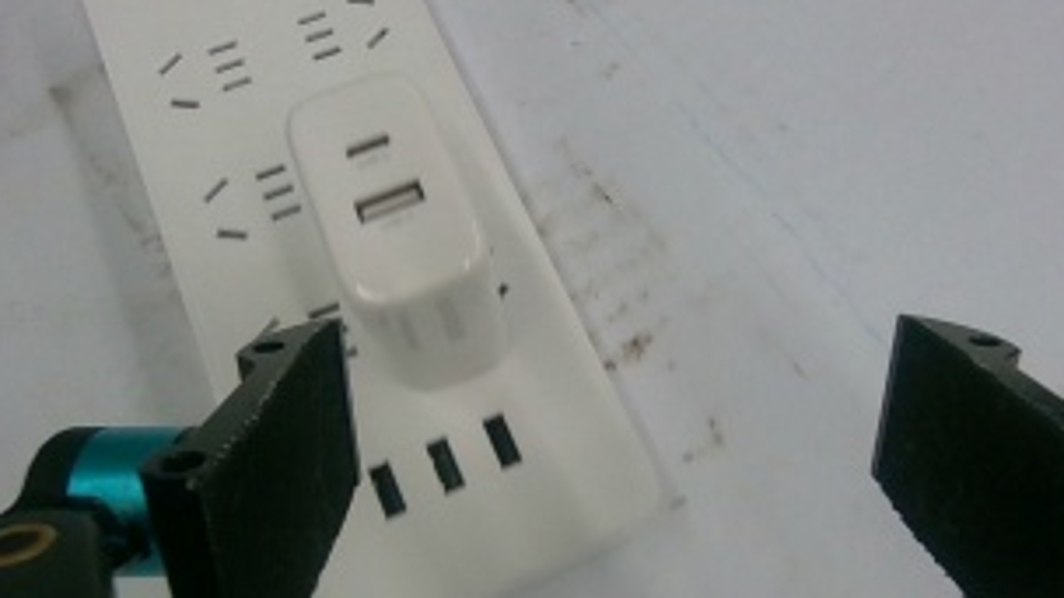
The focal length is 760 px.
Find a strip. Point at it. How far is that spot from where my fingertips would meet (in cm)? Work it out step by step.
Where the fingertips would meet: pixel (615, 452), depth ≈ 11.2 cm
Strip: pixel (516, 515), depth ≈ 16.9 cm
Forward = object depth - fingertip depth = 16.9 - 11.2 = 5.7 cm
Right of the fingertips ≈ -1.8 cm
Down from the fingertips ≈ 1.7 cm
Total distance = √(forward² + right² + down²) = √(5.7² + (-1.8)² + 1.7²) = 6.2 cm
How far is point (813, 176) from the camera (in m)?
0.231
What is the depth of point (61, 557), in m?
0.066
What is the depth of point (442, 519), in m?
0.169
